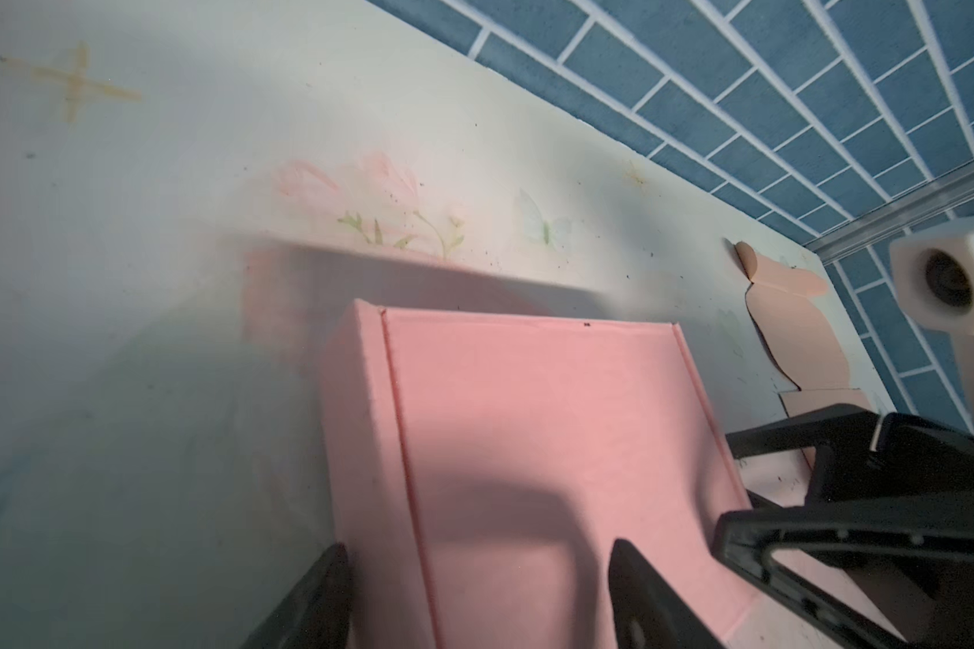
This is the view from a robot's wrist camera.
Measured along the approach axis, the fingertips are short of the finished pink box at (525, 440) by 2 centimeters.
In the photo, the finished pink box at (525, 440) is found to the right of the gripper.
